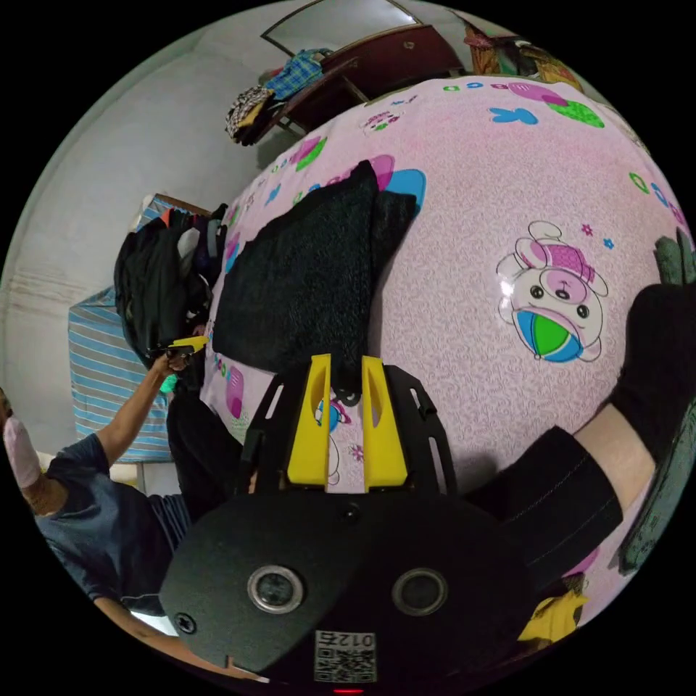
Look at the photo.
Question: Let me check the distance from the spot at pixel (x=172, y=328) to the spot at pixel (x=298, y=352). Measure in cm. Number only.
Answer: 87.3

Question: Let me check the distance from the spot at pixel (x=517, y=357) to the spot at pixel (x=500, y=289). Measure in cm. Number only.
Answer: 7.6

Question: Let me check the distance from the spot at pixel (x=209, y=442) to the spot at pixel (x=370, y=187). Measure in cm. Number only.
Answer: 76.3

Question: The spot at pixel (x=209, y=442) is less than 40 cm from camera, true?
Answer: no

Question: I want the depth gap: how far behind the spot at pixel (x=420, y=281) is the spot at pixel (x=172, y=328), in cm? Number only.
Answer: 51.5

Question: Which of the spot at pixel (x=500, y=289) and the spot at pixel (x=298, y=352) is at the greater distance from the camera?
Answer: spot at pixel (x=298, y=352)

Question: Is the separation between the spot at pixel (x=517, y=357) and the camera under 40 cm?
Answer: yes

